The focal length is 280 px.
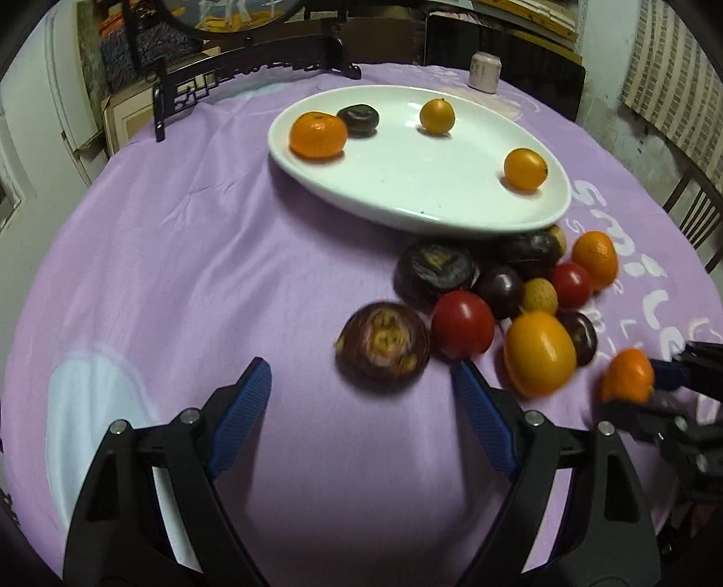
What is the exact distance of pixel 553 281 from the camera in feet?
0.417

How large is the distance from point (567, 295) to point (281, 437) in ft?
0.517

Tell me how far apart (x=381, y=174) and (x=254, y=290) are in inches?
4.91

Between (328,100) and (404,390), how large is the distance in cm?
27.5

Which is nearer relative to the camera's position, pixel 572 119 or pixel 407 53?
pixel 407 53

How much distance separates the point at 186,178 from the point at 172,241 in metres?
0.093

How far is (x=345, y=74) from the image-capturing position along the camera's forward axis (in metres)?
0.436

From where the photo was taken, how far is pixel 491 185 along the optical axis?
197 millimetres

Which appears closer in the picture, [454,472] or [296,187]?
[454,472]

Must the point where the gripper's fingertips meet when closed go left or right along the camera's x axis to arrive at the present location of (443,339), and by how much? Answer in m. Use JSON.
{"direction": "right", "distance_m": 0.034}

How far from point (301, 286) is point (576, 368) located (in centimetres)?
15.1

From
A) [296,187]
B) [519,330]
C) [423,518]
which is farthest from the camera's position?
[296,187]

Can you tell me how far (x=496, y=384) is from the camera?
0.113 m

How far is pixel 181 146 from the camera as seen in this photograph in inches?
10.43

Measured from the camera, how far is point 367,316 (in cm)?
11.4

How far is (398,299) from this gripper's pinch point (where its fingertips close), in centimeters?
3.6

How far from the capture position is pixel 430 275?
0.413ft

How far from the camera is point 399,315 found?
11.2 cm

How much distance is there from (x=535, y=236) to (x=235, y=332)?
0.535 ft

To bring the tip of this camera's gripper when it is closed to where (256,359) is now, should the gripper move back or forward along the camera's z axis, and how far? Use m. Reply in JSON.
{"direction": "back", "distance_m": 0.024}

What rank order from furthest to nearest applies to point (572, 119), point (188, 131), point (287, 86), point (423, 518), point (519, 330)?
point (572, 119) > point (287, 86) > point (188, 131) > point (519, 330) > point (423, 518)

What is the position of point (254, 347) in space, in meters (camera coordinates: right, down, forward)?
(-0.049, 0.028, 0.119)

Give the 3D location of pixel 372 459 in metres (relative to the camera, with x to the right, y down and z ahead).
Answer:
(0.004, 0.068, 0.095)

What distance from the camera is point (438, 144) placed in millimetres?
231

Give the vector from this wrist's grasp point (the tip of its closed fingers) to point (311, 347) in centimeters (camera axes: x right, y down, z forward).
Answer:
(-2.3, -0.7, -0.8)

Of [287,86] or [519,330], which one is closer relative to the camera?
[519,330]

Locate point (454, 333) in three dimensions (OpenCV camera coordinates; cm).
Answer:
(3.7, 1.8, 10.5)
